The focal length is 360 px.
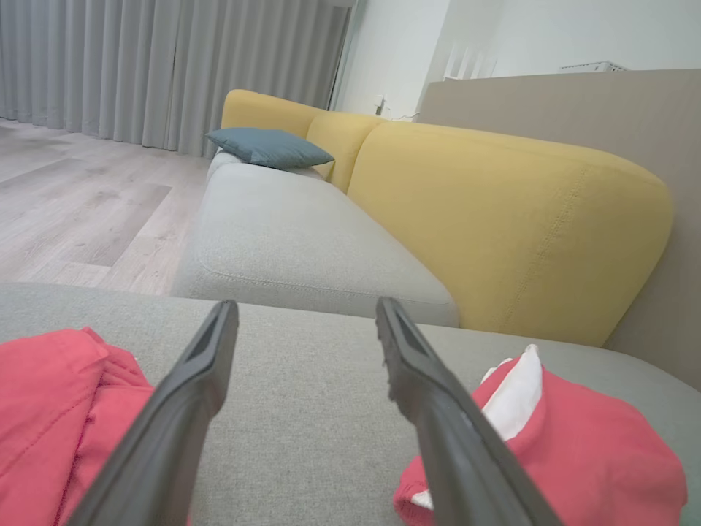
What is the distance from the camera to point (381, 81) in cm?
236.5

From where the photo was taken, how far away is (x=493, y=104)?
1.343 m

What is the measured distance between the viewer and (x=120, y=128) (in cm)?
307.8

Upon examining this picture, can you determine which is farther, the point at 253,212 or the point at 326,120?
the point at 326,120

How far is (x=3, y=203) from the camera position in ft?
4.251

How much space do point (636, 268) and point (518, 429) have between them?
622 mm

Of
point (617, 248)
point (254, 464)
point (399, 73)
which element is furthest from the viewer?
point (399, 73)

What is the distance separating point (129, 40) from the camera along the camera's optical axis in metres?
2.858

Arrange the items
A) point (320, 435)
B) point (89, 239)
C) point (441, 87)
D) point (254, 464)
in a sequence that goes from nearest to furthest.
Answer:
point (254, 464), point (320, 435), point (89, 239), point (441, 87)

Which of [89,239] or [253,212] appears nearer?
[253,212]

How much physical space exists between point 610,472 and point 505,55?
190.7 cm

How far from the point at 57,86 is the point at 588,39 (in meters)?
3.754

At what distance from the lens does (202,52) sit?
3.088m

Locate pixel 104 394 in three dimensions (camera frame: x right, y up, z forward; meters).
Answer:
(-0.140, -0.075, 0.184)

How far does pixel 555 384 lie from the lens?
15.34 inches

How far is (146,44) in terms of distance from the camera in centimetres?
292.1

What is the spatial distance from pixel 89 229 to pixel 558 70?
6.267 ft

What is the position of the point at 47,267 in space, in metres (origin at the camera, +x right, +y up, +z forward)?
(-0.938, -0.012, 0.988)

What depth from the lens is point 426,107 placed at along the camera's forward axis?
5.926ft

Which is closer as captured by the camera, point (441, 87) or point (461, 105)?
point (461, 105)

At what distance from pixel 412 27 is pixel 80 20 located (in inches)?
107.66

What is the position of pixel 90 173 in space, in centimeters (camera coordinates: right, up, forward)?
(-156.1, 54.6, 197.5)

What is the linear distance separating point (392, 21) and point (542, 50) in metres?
1.171
